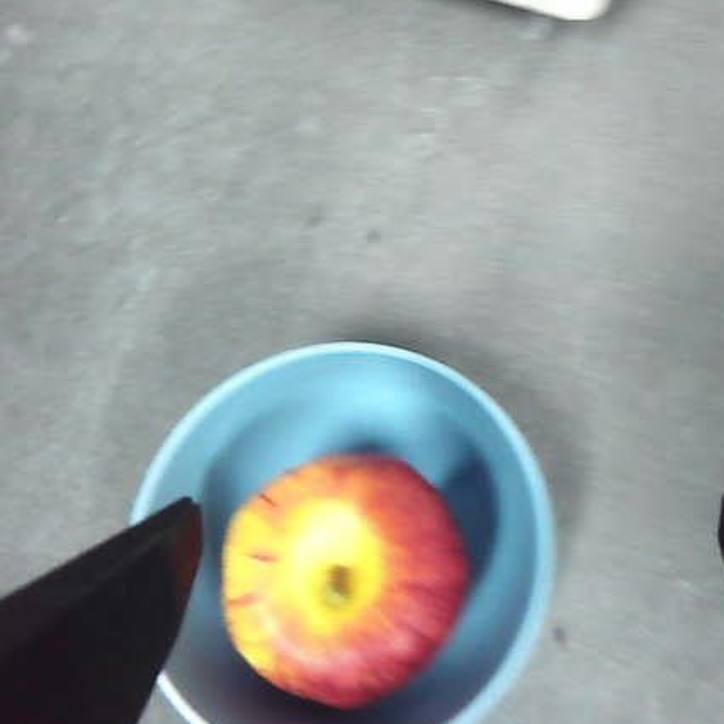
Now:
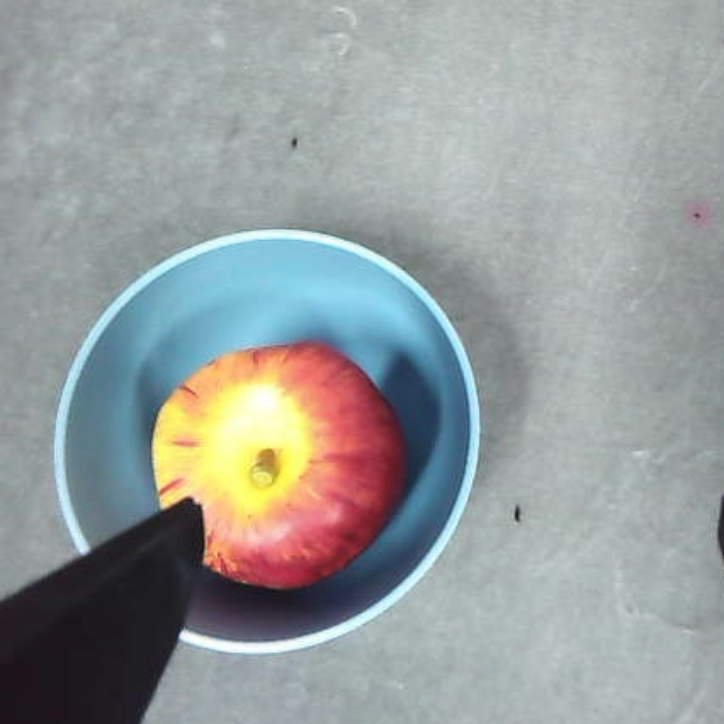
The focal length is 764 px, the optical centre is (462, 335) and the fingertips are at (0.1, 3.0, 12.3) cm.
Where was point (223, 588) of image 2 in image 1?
[277, 699]
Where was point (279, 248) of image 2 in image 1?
[358, 360]
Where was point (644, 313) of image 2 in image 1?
[699, 442]
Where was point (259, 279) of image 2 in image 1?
[335, 381]
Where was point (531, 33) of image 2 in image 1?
[613, 153]
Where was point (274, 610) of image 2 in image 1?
out of view
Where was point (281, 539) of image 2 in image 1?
[348, 664]
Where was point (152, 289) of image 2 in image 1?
[236, 390]
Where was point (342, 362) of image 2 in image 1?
[419, 484]
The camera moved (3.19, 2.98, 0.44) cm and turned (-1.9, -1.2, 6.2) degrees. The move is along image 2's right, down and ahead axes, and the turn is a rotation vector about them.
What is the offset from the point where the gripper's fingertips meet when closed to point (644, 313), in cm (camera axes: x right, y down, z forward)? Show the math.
Match in image 1: (699, 442)
Lens distortion: small
Corrected for the turn = (699, 442) rotated by (1.9, 1.2, -6.2) degrees = (725, 390)
Parallax in x = 725 − 644 = 81 px
Pixels from centre = 725 − 462 = 263 px
Depth = (focal length × move right − pixels from centre × move ahead) / parallax = (764 × 3.19 − 263 × 0.44) / 81 = (2437.16 − 115.72) / 81 = 2321.44 / 81 = 28.7 cm
Right of the camera = (x − centre x) × depth / focal length = (644 − 462) × 28.7 / 764 = 6.8 cm
Down from the camera = (y − centre y) × depth / focal length = (313 − 335) × 28.7 / 764 = -0.8 cm
Offset = (right, down, depth) − fingertips = (6.8, -0.8, 28.7) − (0.1, 3.0, 12.3) = (6.7, -3.8, 16.4) cm
Between the fingers? no
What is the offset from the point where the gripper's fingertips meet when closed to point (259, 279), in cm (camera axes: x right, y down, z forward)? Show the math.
Match in image 1: (335, 381)
Lens distortion: small
Corrected for the turn = (335, 381) rotated by (1.9, 1.2, -6.2) degrees = (356, 368)
Parallax in x = 356 − 259 = 97 px
Pixels from centre = 356 − 462 = -106 px
Depth = (focal length × move right − pixels from centre × move ahead) / parallax = (764 × 3.19 − (-106) × 0.44) / 97 = (2437.16 − (-46.64)) / 97 = 2483.8 / 97 = 25.6 cm
Right of the camera = (x − centre x) × depth / focal length = (259 − 462) × 25.6 / 764 = -6.8 cm
Down from the camera = (y − centre y) × depth / focal length = (279 − 335) × 25.6 / 764 = -1.9 cm
Offset = (right, down, depth) − fingertips = (-6.8, -1.9, 25.6) − (0.1, 3.0, 12.3) = (-6.9, -4.9, 13.3) cm
Between the fingers? no
